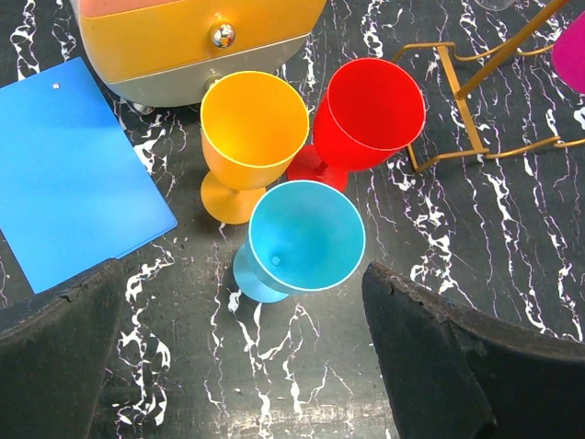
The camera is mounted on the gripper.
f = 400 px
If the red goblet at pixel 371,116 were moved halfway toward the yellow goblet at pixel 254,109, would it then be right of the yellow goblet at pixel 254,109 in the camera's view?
yes
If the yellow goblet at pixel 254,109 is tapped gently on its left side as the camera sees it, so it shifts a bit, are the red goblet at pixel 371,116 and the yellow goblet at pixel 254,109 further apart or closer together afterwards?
closer together
